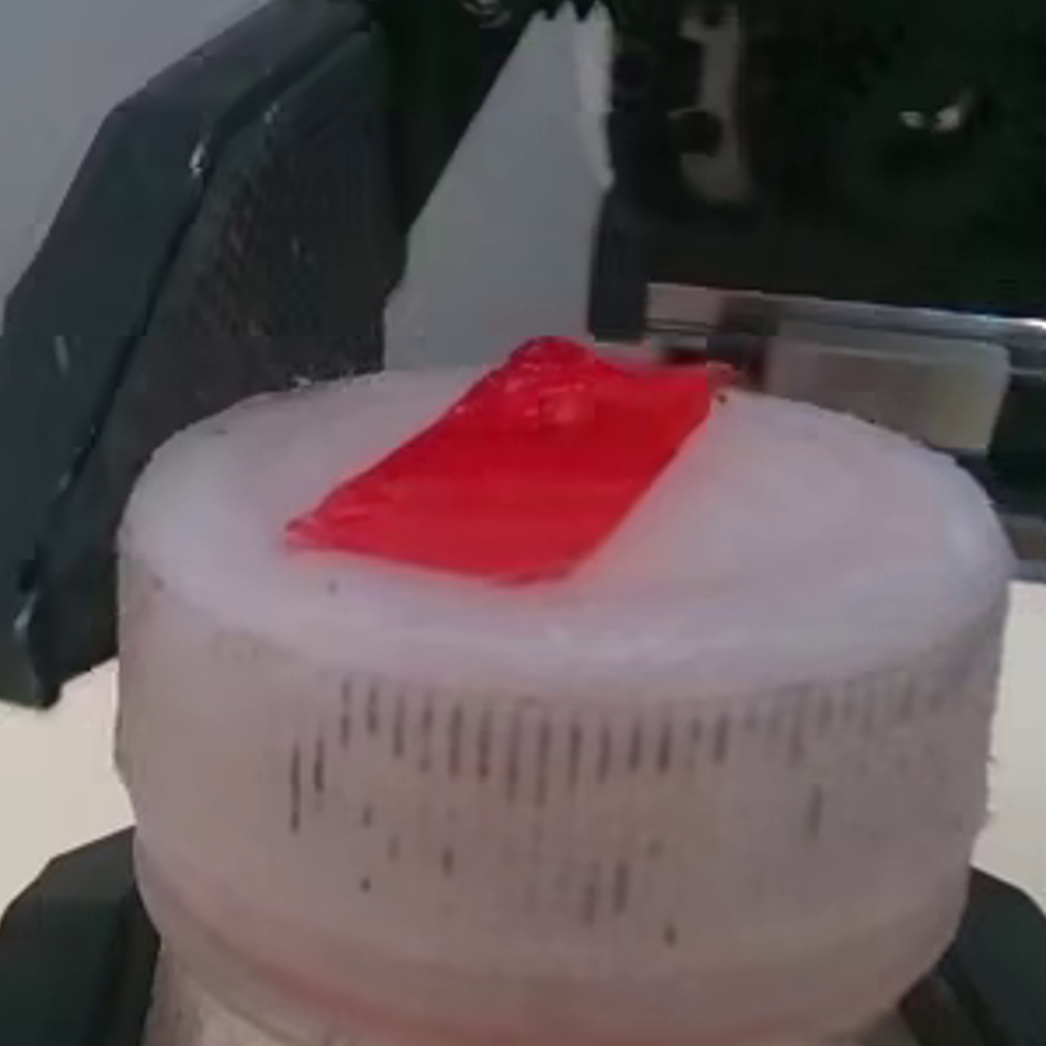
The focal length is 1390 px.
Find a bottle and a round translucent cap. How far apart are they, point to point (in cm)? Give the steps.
Bottle: at (484, 921), depth: about 5.6 cm
Round translucent cap: at (617, 830), depth: about 5.4 cm
Gap across the image: about 0.6 cm
Depth gap = 5.6 - 5.4 = 0.2 cm
Straight-line distance = sqrt(gap across the image^2 + depth gap^2) = sqrt(0.6^2 + 0.2^2) = 0.6 cm
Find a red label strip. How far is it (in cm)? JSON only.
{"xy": [523, 481], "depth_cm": 6.6}
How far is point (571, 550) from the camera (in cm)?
6.1
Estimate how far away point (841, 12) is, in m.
0.11
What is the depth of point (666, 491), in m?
0.07
